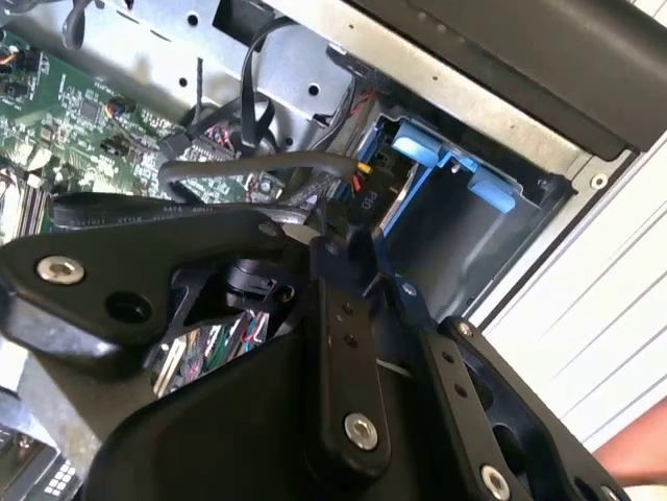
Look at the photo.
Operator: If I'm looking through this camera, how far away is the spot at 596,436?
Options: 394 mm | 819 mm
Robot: 394 mm
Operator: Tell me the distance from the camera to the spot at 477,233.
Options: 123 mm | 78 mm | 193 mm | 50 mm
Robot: 193 mm
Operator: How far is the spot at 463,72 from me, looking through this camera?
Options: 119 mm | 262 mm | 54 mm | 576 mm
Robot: 119 mm
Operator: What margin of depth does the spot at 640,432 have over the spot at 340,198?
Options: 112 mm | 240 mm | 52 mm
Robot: 240 mm
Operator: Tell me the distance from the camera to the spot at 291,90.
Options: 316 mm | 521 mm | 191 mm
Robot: 191 mm
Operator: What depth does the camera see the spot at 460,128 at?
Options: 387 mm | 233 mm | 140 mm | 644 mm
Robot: 140 mm
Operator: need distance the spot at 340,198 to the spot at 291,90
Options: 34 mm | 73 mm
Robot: 73 mm
